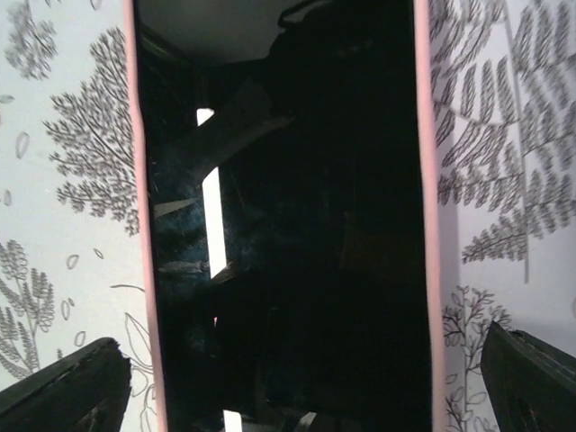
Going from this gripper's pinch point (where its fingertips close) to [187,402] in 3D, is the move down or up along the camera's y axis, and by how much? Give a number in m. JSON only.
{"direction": "down", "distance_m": 0.021}

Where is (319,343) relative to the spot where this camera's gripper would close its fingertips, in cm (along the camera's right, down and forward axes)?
(0.2, 0.0, 1.0)

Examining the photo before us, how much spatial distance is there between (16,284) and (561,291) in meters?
0.160

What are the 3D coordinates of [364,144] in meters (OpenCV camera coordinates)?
(0.020, -0.018, 0.099)

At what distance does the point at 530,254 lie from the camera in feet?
0.309

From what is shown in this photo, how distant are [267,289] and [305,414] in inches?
1.45

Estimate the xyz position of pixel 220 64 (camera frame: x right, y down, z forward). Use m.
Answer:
(-0.018, -0.041, 0.107)

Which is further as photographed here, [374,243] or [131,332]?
[131,332]

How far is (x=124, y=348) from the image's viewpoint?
121 millimetres

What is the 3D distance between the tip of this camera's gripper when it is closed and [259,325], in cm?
2.0

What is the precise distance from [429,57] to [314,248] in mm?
57

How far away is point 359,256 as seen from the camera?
101 millimetres

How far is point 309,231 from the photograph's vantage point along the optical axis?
104mm

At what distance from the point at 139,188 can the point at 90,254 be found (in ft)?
0.089

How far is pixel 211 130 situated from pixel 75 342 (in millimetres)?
80

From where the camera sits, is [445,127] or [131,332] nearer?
[445,127]

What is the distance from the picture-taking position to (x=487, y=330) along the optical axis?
9.8 cm

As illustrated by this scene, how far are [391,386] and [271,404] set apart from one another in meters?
0.034

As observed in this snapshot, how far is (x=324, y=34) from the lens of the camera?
0.100m

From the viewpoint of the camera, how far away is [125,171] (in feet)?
0.384

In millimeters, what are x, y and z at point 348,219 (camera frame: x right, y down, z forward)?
(16, 1, 101)

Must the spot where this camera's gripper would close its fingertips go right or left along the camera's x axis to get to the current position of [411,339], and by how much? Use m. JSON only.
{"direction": "right", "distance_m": 0.026}

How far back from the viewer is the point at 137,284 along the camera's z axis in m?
0.118

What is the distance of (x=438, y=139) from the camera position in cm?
9.8

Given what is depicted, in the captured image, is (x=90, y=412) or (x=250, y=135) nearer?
(x=90, y=412)
